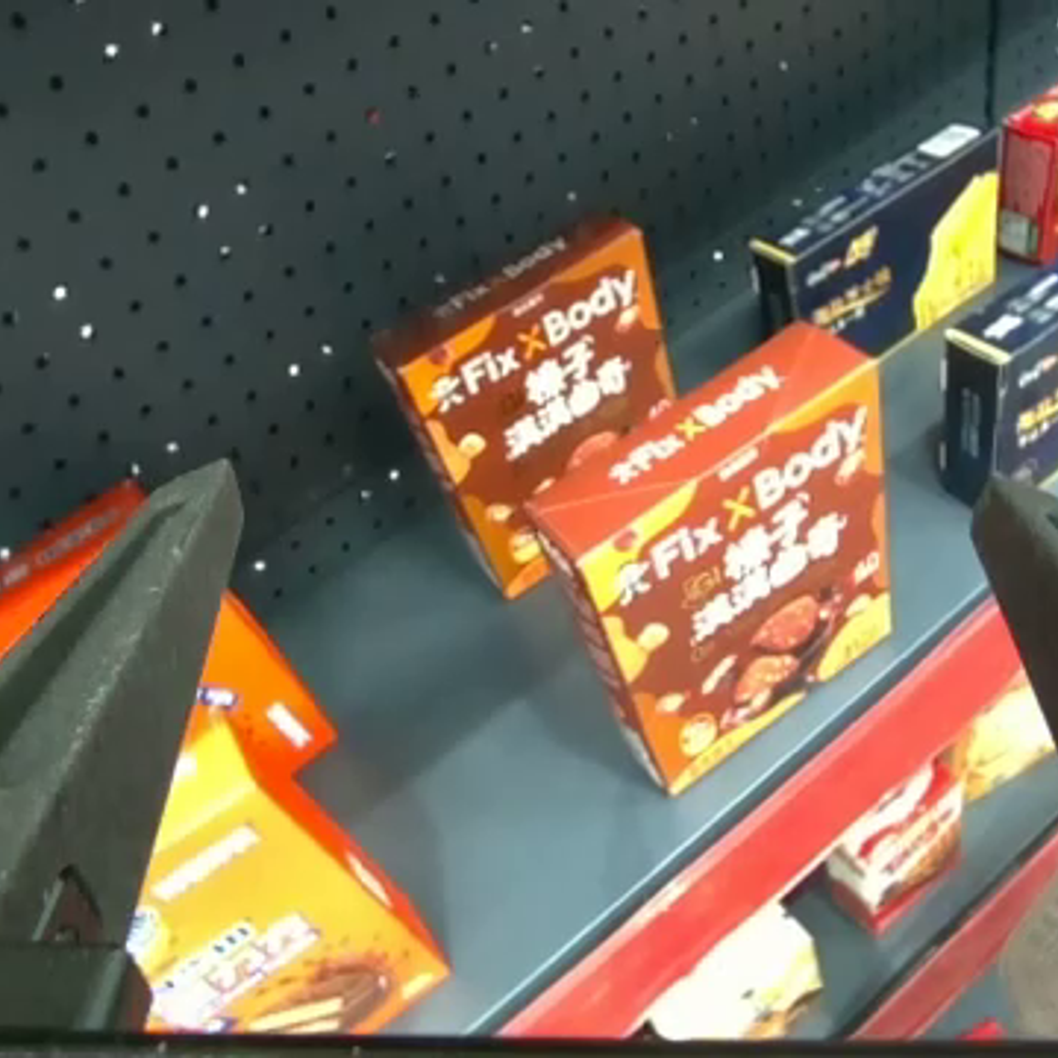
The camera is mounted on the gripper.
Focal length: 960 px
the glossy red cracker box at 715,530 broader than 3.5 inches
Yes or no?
Yes

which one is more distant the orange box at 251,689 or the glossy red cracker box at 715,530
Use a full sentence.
Checking the orange box at 251,689 against the glossy red cracker box at 715,530, the farther from the camera turns out to be the orange box.

